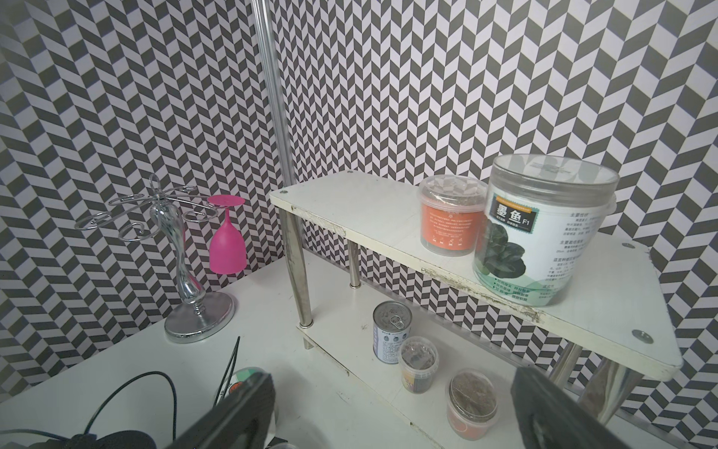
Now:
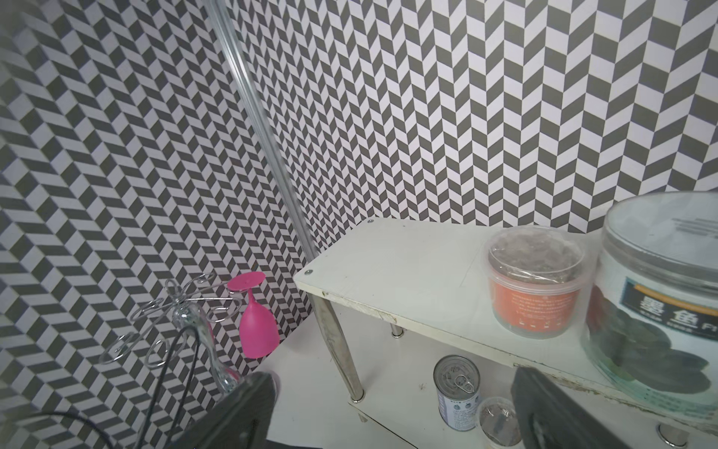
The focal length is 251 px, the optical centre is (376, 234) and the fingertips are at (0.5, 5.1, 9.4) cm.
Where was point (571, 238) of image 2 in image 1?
[475, 181]
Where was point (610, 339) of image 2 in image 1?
[482, 245]
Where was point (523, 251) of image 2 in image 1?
[445, 185]
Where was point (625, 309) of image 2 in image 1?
[490, 218]
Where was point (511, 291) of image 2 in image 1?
[429, 209]
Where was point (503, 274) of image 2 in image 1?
[427, 196]
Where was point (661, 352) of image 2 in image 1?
[503, 245]
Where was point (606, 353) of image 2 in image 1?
[480, 257]
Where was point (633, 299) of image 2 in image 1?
[494, 208]
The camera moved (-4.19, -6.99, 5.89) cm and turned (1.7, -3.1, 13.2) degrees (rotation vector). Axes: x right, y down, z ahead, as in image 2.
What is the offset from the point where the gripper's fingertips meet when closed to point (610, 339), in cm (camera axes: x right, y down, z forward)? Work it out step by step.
In image 1: (482, 245)
Lens distortion: small
Without the rotation = (482, 245) rotated by (-1.7, 3.1, -13.2) degrees = (499, 226)
Parallax in y = 226 - 339 = -113 px
Pixels from centre = 226 - 234 = -8 px
Depth = (focal length × move down - pixels from centre × move ahead) / parallax = (251 × (-6.99) - (-8) × 5.89) / (-113) = (-1754.49 - (-47.12)) / (-113) = -1707.37 / (-113) = 15.1 cm
Right of the camera ≈ 14.1 cm
Down from the camera ≈ 5.9 cm
From the fingertips = (right, down, depth) - fingertips = (14.1, 5.9, 15.1) - (0.5, 5.1, 9.4) = (13.6, 0.8, 5.7) cm
Is that point where the fingertips would close? no
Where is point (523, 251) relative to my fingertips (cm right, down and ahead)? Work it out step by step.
In image 1: (445, 185)
Lens distortion: small, but non-square pixels can throw off triangulation
Estimated depth ≈ 20.4 cm
Right of the camera = (x - centre x) × depth / focal length = (523 - 376) × 20.4 / 251 = 11.9 cm
Down from the camera = (y - centre y) × depth / focal length = (251 - 234) × 20.4 / 251 = 1.4 cm
From the fingertips = (right, down, depth) - fingertips = (11.9, 1.4, 20.4) - (0.5, 5.1, 9.4) = (11.4, -3.7, 11.0) cm
Is that point where the fingertips would close? no
